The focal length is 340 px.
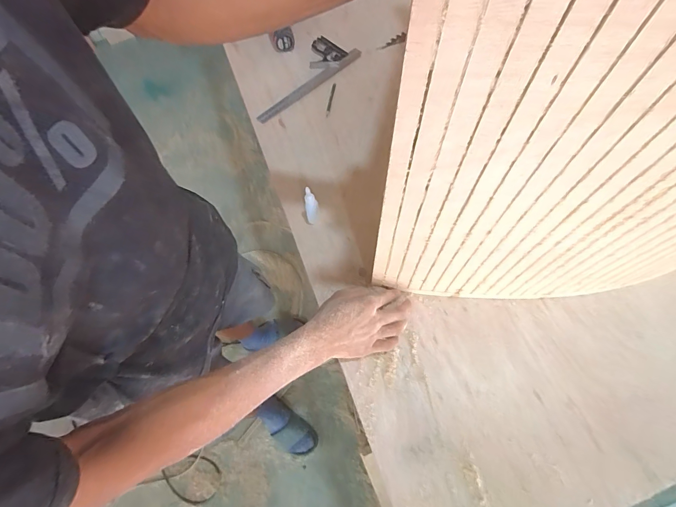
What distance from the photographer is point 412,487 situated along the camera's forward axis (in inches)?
17.23

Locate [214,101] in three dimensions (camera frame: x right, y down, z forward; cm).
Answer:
(-71.2, -87.6, 194.6)

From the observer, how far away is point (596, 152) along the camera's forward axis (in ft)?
0.794

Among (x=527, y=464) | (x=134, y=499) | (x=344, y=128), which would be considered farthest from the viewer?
(x=134, y=499)

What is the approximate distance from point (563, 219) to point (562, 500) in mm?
365

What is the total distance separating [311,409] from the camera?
121.0 centimetres

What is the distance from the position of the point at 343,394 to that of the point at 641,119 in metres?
1.193

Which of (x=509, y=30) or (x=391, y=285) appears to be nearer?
(x=509, y=30)

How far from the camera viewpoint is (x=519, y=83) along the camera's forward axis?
0.656 feet

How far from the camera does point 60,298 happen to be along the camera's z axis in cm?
26.3

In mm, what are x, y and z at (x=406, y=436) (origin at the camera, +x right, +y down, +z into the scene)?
(94, 249, 460)

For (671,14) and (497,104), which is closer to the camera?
(671,14)

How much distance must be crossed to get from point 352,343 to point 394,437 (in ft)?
0.459

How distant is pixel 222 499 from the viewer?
3.627 ft

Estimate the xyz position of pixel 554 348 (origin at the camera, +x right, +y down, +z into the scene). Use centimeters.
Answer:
(32.1, 14.1, 50.0)

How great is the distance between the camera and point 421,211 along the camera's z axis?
0.337 meters

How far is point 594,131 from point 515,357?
37.0 cm

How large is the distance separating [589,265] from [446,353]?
0.219m

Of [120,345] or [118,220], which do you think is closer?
[118,220]

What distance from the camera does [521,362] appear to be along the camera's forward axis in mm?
493

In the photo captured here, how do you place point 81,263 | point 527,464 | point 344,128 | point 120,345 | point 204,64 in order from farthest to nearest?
1. point 204,64
2. point 344,128
3. point 527,464
4. point 120,345
5. point 81,263

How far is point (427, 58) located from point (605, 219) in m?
0.248

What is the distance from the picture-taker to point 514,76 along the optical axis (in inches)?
7.76
